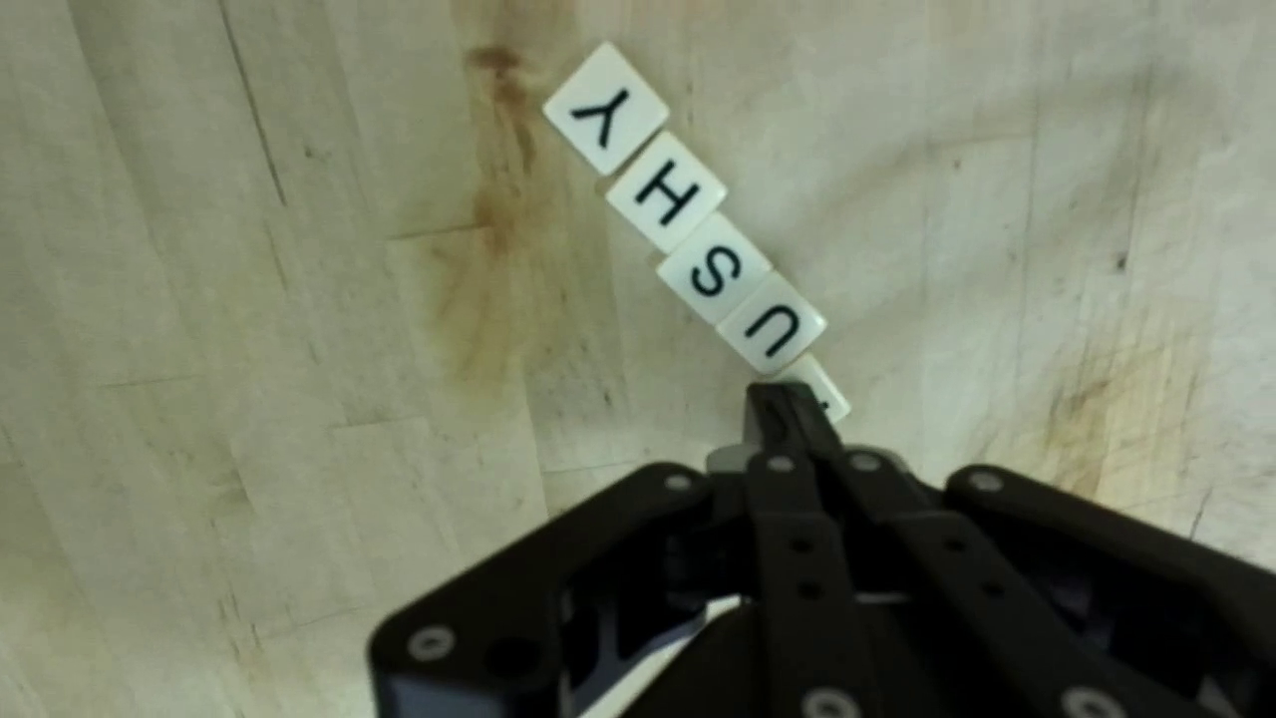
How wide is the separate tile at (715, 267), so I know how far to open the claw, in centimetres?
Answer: 1.9 centimetres.
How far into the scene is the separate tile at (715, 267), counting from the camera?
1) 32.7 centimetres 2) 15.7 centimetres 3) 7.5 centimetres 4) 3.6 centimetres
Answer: 2
